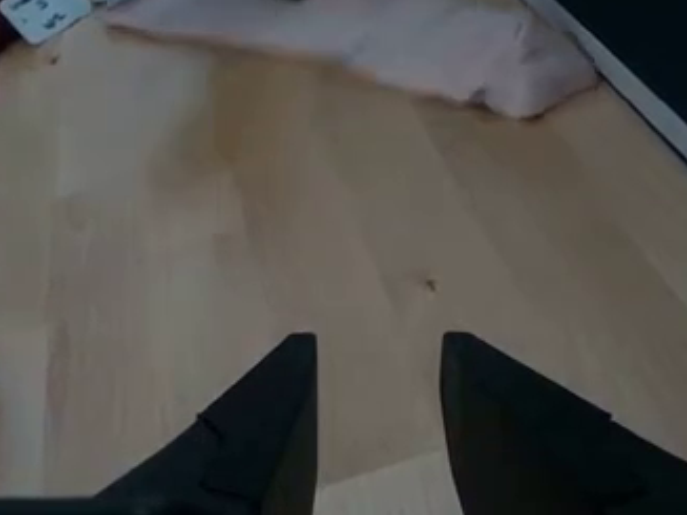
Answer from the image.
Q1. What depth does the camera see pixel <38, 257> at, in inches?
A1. 11.6

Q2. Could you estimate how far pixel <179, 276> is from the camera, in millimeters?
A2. 271

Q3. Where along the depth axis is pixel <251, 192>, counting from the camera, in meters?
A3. 0.296

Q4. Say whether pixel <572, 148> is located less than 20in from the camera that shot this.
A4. Yes.

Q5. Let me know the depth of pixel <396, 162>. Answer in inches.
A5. 11.5

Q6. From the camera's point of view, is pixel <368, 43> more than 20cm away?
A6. Yes.

